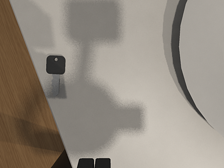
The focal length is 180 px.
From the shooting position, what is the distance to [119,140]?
0.182 m

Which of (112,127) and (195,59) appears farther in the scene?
(112,127)

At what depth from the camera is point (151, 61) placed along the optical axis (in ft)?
0.582

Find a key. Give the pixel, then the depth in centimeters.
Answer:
(55, 71), 17.8 centimeters

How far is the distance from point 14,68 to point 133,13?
0.893m

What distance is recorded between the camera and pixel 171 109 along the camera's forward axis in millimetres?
179

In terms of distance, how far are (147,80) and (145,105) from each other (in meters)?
0.025

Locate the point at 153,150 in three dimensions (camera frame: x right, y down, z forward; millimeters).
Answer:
(42, 68, 181)

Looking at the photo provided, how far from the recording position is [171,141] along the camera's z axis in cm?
18.0

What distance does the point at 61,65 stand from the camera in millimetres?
177

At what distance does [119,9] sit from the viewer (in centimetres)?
17.7

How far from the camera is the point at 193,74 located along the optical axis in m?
0.160

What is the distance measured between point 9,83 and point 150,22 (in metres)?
0.926

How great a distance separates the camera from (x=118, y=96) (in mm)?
180

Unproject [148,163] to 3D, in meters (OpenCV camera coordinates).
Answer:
(0.038, 0.082, 0.182)

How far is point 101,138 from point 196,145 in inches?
3.80

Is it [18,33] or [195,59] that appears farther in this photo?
[18,33]

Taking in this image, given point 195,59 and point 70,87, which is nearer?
point 195,59
